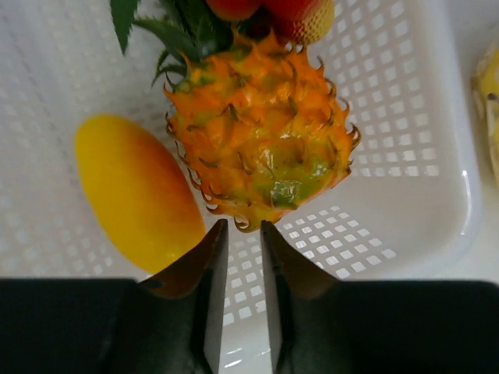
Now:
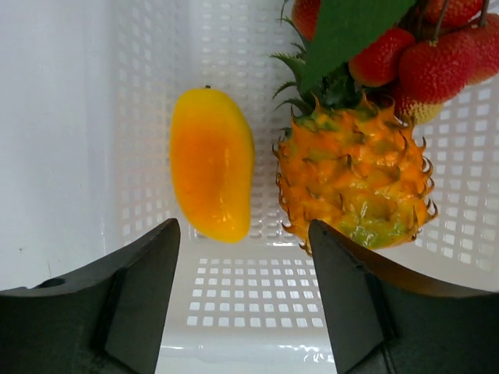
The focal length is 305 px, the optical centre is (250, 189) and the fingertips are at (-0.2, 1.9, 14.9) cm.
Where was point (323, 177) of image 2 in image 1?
[216, 140]
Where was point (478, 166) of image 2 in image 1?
[391, 67]
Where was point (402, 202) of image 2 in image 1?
[315, 137]
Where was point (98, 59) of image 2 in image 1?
out of view
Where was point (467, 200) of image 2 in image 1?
[393, 109]
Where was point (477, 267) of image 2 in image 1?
[427, 176]
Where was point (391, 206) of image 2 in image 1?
[300, 144]
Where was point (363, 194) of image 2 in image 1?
[265, 143]
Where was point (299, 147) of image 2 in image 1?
[183, 116]
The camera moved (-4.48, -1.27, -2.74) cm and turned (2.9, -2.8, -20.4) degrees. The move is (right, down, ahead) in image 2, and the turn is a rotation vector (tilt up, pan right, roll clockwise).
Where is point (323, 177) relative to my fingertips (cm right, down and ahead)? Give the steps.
Same point in image 1: (216, 140)
Lens distortion: small
Corrected for the turn = (216, 140) rotated by (-2.9, 2.8, 20.4) degrees = (247, 149)
Disparity in x = 247 - 323 = -76 px
Pixels from centre = 247 - 250 = -3 px
Depth = (focal length * move right - pixels from centre * move ahead) / disparity = (305 * (-4.48) - (-3) * (-2.74)) / (-76) = (-1366.4 - 8.22) / (-76) = -1374.62 / (-76) = 18.1 cm
Right of the camera = (x - centre x) * depth / focal length = (323 - 250) * 18.1 / 305 = 4.3 cm
Down from the camera = (y - centre y) * depth / focal length = (177 - 189) * 18.1 / 305 = -0.7 cm
Offset = (right, down, depth) - fingertips = (4.3, -0.7, 18.1) - (-0.2, 1.9, 14.9) = (4.5, -2.6, 3.2) cm
Is that point where the fingertips would close? no
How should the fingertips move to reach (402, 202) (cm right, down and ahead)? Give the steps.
Same point in image 1: (315, 137)
Lens distortion: small
Corrected for the turn = (315, 137) rotated by (-2.9, 2.8, 20.4) degrees = (342, 181)
Disparity in x = 342 - 402 = -60 px
Pixels from centre = 342 - 250 = 92 px
Depth = (focal length * move right - pixels from centre * move ahead) / disparity = (305 * (-4.48) - 92 * (-2.74)) / (-60) = (-1366.4 - (-252.08)) / (-60) = -1114.32 / (-60) = 18.6 cm
Right of the camera = (x - centre x) * depth / focal length = (402 - 250) * 18.6 / 305 = 9.3 cm
Down from the camera = (y - centre y) * depth / focal length = (202 - 189) * 18.6 / 305 = 0.8 cm
Offset = (right, down, depth) - fingertips = (9.3, 0.8, 18.6) - (-0.2, 1.9, 14.9) = (9.5, -1.1, 3.7) cm
Is that point where the fingertips would close? no
